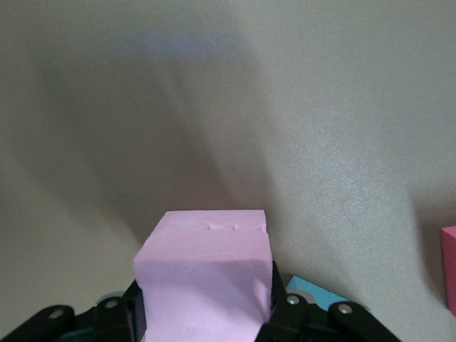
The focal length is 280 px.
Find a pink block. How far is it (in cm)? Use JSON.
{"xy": [203, 263], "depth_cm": 11.9}
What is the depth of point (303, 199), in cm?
16.8
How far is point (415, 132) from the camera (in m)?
0.15
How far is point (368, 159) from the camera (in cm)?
16.0
